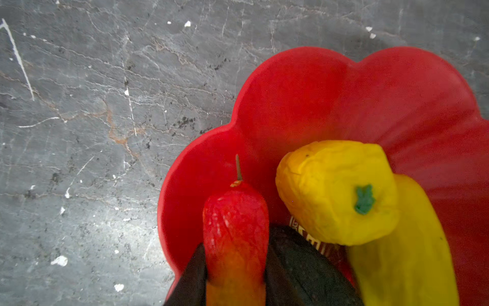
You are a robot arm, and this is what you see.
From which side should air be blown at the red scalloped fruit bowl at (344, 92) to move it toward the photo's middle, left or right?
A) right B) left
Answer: A
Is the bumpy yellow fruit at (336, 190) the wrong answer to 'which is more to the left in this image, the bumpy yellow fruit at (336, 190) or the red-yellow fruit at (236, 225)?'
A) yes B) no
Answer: A
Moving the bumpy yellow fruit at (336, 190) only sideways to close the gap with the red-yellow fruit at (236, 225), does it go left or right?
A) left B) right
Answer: A
